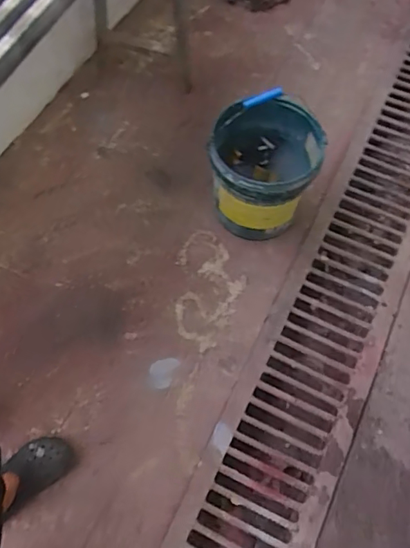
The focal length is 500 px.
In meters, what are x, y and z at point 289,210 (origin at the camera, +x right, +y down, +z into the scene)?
(0.232, -0.174, 1.399)

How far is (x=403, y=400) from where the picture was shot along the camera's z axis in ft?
4.552

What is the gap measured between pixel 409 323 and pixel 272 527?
2.231ft

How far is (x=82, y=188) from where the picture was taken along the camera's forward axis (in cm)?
172.1

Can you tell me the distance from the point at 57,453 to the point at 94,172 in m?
0.945

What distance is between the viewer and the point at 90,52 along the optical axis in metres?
2.024

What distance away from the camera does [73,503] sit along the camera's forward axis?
119.2cm

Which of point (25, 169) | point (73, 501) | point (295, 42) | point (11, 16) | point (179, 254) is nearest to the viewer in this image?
point (11, 16)

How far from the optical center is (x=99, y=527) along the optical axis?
3.861 feet

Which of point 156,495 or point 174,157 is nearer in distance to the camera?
point 156,495

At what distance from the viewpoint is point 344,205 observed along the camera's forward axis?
167.0 cm

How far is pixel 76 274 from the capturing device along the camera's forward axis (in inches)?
60.42

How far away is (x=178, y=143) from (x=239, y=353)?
87.5cm

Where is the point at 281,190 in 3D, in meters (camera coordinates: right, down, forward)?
(0.197, -0.214, 1.305)

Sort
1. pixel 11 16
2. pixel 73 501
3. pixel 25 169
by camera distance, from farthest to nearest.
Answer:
1. pixel 25 169
2. pixel 73 501
3. pixel 11 16

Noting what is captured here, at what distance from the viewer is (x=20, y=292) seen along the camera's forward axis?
151.1 cm

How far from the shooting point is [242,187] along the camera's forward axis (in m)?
1.323

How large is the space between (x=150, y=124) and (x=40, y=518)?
139.2 cm

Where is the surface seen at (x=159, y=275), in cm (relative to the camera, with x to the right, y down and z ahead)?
(-13.7, 0.6, 152.6)

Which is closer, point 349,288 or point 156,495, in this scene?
point 156,495

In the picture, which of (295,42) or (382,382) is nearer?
(382,382)

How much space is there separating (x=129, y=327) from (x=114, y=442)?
311 millimetres

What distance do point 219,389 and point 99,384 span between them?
0.324 meters
